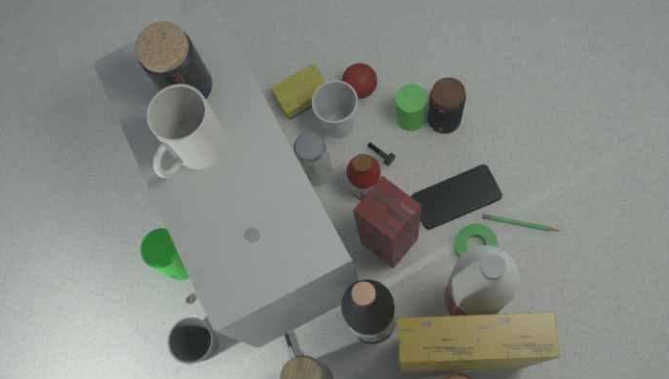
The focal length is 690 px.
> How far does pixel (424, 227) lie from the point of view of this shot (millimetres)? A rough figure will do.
1198 mm
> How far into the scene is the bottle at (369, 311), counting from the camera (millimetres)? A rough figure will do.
922 mm
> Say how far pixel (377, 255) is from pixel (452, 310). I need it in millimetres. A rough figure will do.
177 mm
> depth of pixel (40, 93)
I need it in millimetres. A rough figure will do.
1347 mm
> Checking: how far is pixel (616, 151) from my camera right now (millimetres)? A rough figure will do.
1207 mm
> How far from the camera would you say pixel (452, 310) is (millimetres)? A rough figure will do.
1057 mm
